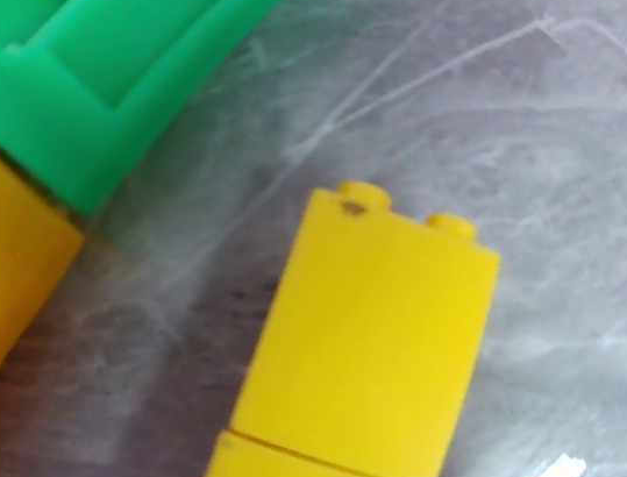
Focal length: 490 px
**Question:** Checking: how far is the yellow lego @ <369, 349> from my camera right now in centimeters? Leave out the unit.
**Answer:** 6.8

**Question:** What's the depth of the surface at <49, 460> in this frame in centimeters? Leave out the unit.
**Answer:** 9.0

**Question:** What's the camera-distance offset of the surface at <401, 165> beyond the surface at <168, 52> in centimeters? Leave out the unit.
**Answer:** 3.4

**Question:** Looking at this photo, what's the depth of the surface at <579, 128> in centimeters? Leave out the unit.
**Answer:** 11.6

